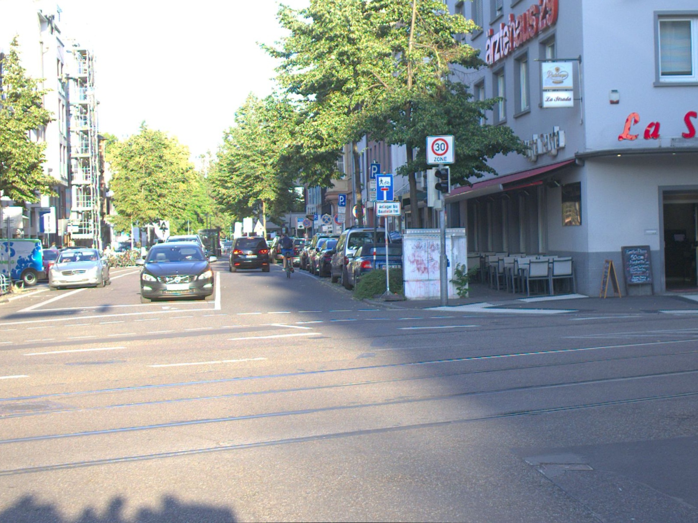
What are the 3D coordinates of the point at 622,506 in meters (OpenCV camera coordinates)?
(1.46, 1.30, 8.02)

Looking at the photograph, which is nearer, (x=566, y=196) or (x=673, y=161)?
(x=673, y=161)

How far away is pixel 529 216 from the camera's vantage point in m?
42.2

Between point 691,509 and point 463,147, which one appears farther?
point 463,147

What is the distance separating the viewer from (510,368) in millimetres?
16110

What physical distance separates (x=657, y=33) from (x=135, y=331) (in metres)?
15.0

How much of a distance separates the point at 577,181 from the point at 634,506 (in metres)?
28.5

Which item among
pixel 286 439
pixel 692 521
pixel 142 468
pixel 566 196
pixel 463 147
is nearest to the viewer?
pixel 692 521

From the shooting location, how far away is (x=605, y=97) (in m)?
33.7

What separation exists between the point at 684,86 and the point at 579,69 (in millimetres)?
2392

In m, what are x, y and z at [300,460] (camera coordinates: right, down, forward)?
(-0.31, 1.27, 9.60)

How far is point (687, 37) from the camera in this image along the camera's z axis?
34.4 metres

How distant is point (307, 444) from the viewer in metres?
10.5

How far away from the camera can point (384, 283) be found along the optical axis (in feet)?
120

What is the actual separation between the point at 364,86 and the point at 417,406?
24895mm

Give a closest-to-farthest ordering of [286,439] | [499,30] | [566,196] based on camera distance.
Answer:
1. [286,439]
2. [566,196]
3. [499,30]

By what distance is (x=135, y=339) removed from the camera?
73.5ft

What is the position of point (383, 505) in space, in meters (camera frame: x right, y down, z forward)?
(0.18, 1.31, 8.07)

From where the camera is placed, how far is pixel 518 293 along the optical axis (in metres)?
36.3

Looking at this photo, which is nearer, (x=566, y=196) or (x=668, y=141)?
(x=668, y=141)

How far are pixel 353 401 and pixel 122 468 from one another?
3868 millimetres

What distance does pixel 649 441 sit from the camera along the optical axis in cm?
1044

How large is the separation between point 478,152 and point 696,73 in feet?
18.5
